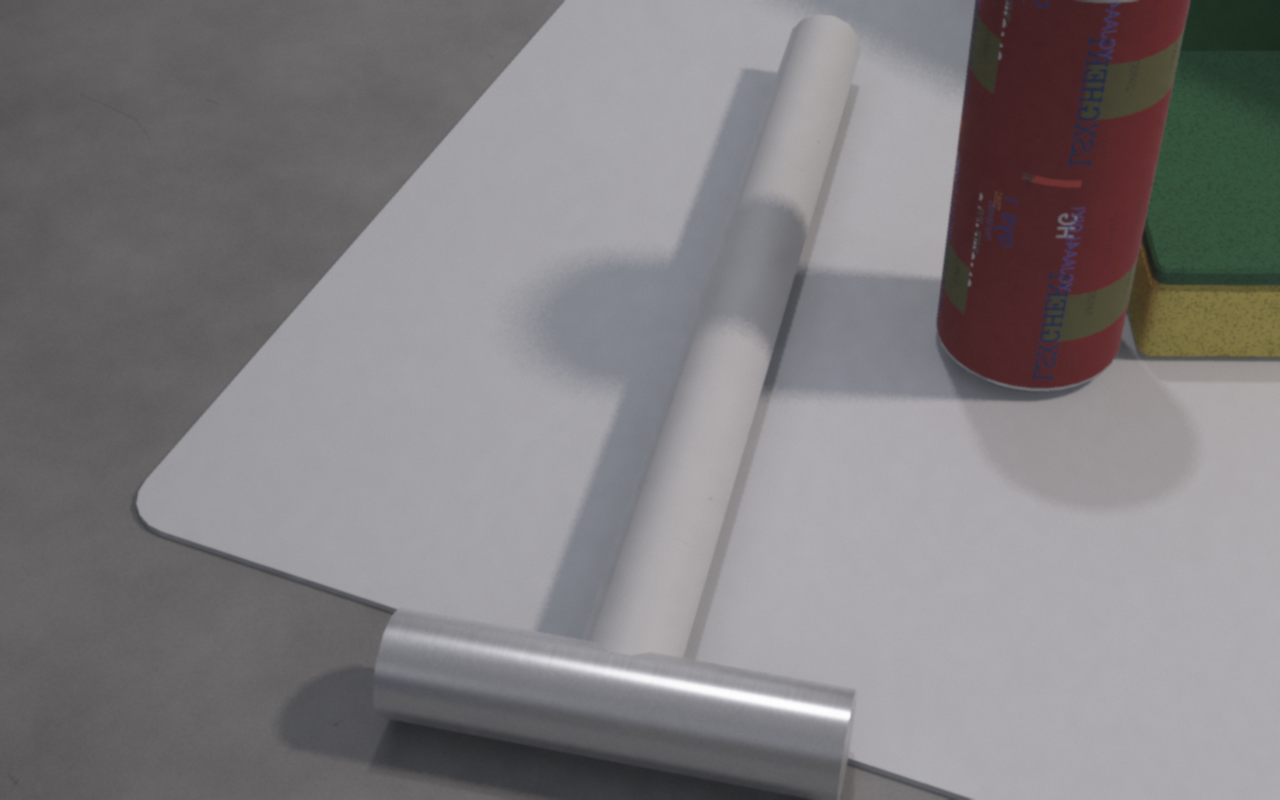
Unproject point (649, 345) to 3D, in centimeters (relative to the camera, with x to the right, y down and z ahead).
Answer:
(0.3, -1.6, 58.5)

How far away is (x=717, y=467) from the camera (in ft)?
1.690

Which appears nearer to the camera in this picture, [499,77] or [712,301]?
[712,301]

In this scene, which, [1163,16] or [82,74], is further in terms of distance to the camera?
[82,74]

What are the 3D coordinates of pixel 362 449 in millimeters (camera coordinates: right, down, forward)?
(-77, 14, 553)

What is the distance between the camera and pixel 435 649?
0.464 meters

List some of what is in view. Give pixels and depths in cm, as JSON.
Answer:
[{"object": "hammer", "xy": [672, 525], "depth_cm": 49.5}]

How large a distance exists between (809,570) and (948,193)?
17.4 cm

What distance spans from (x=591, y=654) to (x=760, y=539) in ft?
0.262

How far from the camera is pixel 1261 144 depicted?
1.972 feet

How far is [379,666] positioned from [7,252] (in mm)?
235

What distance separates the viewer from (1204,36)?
680 millimetres

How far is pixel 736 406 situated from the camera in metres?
0.533

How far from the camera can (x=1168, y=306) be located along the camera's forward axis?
56.5cm

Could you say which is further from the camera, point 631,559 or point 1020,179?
point 1020,179

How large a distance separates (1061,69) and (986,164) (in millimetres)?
39

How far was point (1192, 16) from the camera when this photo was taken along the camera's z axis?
2.231ft

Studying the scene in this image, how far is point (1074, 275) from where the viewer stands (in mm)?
535
